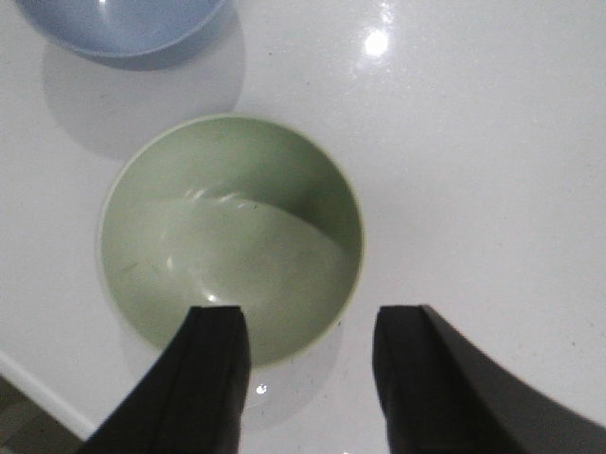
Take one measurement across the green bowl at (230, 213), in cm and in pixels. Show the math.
Actual size ≈ 13.1 cm
Edge pixels: (104, 214), (359, 261)
Apparent size = √((359 - 104)² + (261 - 214)²) = 259 px
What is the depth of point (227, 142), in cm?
26.1
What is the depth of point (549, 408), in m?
0.073
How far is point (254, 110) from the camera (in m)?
0.307
